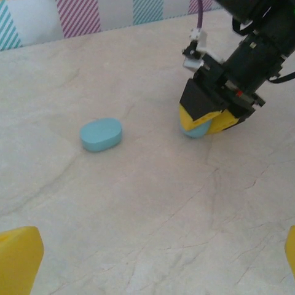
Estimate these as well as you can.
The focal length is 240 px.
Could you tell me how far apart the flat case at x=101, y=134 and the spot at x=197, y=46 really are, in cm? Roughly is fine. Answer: 19
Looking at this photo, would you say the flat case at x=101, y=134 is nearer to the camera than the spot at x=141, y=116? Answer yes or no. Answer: Yes
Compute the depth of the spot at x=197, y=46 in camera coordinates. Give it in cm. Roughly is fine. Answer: 34
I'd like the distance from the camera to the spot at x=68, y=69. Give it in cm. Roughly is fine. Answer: 46
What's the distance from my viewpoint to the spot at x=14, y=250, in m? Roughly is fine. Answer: 0.08
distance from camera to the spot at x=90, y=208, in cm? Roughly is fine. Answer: 30
